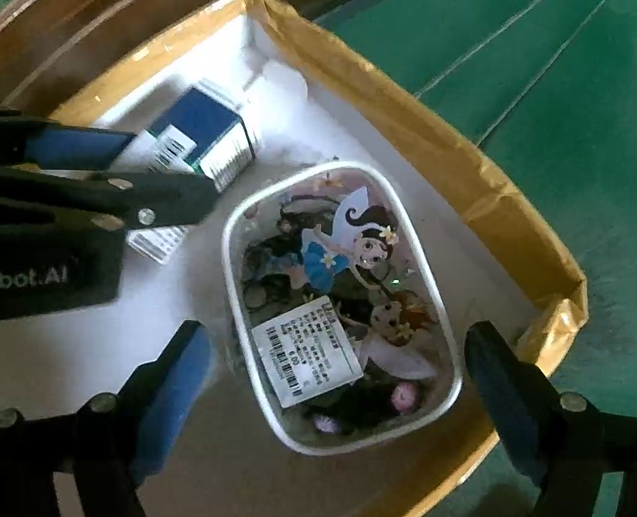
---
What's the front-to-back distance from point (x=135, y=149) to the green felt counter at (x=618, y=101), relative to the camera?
4.6 centimetres.
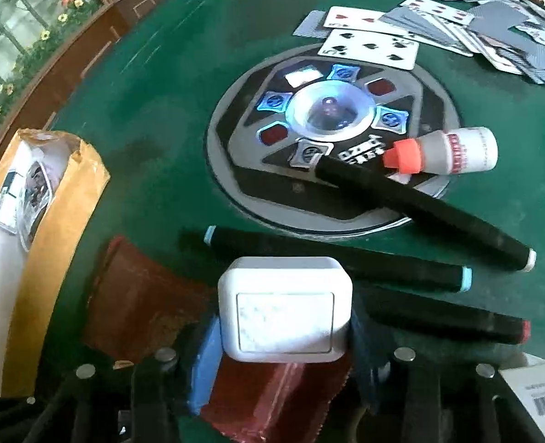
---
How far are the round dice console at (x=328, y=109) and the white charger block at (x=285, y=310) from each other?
15.6 centimetres.
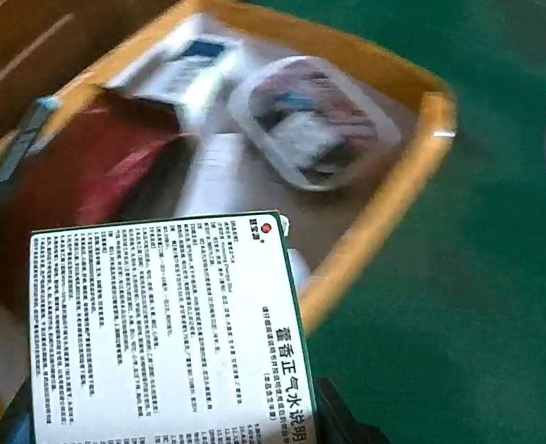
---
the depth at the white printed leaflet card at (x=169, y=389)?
9.4 centimetres.
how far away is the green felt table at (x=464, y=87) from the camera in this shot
31.7 centimetres.
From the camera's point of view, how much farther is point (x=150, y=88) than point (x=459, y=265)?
3.8 centimetres.
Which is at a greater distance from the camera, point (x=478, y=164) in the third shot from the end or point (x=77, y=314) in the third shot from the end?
Point (x=77, y=314) in the third shot from the end.
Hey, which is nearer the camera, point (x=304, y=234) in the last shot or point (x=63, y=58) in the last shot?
Point (x=304, y=234) in the last shot.
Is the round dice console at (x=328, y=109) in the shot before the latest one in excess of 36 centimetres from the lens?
No.
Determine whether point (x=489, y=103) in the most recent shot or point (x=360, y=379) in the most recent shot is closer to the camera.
Point (x=360, y=379) in the most recent shot.
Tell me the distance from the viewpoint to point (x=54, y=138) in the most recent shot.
26.6 centimetres.
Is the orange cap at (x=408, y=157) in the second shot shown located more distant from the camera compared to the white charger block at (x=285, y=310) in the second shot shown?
Yes.
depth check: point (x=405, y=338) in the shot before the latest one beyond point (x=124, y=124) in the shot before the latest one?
No.
